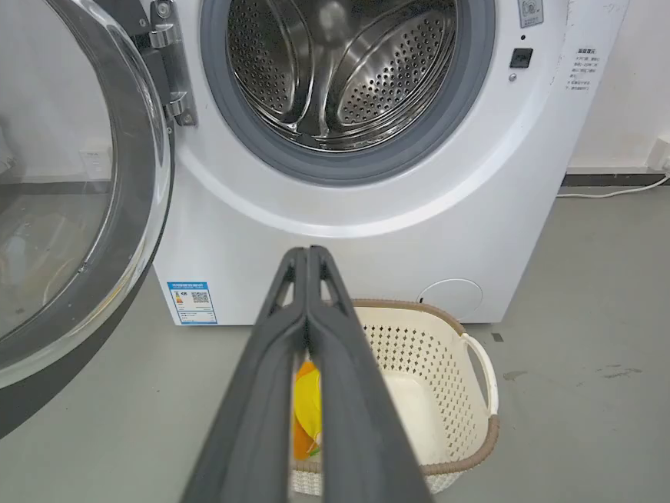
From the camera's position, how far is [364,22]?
2.306ft

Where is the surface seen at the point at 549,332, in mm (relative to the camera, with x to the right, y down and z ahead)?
(404, 154, 729)

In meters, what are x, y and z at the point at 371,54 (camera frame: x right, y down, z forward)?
(0.070, -0.388, 0.725)

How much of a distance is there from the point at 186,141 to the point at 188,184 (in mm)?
57

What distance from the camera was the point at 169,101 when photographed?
406 mm

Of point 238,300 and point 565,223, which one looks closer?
point 238,300

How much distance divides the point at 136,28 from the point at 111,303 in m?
0.267

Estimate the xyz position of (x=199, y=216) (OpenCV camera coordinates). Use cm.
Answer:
(-19.8, -5.0, 53.0)

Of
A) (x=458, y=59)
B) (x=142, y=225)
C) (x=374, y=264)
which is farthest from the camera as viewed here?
(x=374, y=264)

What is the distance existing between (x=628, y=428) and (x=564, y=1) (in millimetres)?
607

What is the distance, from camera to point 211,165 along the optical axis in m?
0.501

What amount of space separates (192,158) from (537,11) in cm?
44.6

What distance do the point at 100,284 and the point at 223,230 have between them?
24.8 cm

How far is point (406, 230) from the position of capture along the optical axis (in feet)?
1.833

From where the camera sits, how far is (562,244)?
935mm

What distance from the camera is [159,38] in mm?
387

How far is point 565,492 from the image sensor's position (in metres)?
0.517

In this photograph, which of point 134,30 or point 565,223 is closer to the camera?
point 134,30

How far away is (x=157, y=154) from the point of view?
0.297m

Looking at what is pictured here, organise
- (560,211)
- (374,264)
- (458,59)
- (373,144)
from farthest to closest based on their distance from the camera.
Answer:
1. (560,211)
2. (374,264)
3. (373,144)
4. (458,59)

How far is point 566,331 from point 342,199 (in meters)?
0.520

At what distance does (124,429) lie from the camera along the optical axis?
1.862 ft

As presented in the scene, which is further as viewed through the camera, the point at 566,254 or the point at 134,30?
the point at 566,254
